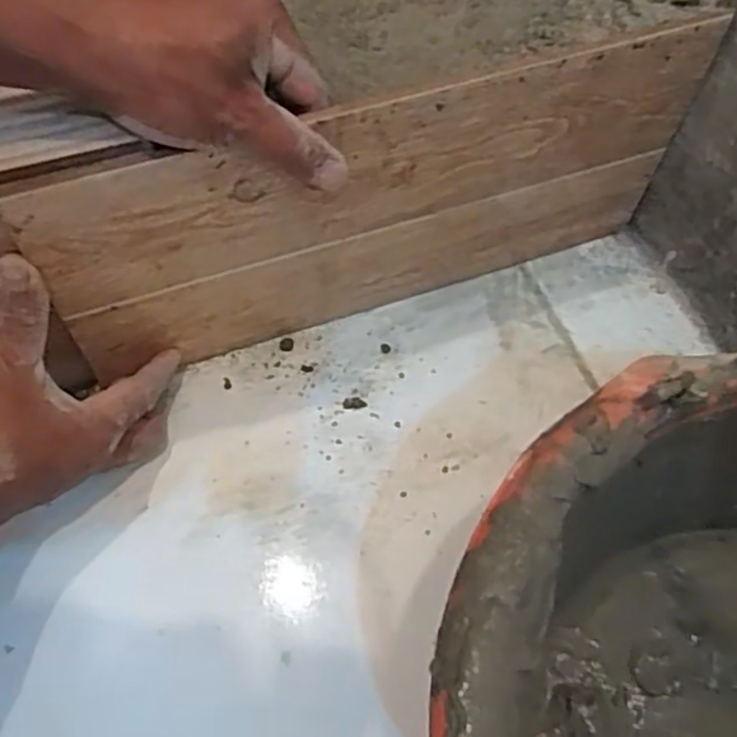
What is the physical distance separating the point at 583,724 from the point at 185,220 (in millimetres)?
309

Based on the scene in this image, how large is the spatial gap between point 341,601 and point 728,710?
205 mm

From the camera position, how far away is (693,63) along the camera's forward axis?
44.2cm

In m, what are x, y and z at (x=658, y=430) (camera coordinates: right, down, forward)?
(0.113, 0.024, 0.295)

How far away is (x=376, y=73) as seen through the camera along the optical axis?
0.43 metres

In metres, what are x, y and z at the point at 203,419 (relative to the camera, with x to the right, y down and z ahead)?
(-0.109, 0.034, 0.496)

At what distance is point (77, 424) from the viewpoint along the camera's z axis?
0.39 m

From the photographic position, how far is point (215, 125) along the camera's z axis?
0.34 m

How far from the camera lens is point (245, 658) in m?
0.42

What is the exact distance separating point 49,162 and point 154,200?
0.05 meters

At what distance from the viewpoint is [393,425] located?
496 mm

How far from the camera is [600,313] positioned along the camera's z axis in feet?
1.79

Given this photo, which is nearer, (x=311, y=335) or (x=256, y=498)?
(x=256, y=498)

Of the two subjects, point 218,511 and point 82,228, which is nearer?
point 82,228

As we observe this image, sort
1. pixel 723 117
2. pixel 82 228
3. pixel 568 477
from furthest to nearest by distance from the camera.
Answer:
1. pixel 723 117
2. pixel 82 228
3. pixel 568 477

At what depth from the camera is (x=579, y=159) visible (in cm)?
47.9

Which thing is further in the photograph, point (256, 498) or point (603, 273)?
point (603, 273)

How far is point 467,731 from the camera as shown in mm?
232

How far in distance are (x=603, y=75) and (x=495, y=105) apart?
0.218ft

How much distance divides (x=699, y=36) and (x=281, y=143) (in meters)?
0.25

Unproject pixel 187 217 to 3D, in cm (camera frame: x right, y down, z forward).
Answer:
(-9.4, -7.9, 39.3)

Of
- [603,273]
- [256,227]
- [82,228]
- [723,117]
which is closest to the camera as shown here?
[82,228]

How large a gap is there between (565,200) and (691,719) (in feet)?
1.06
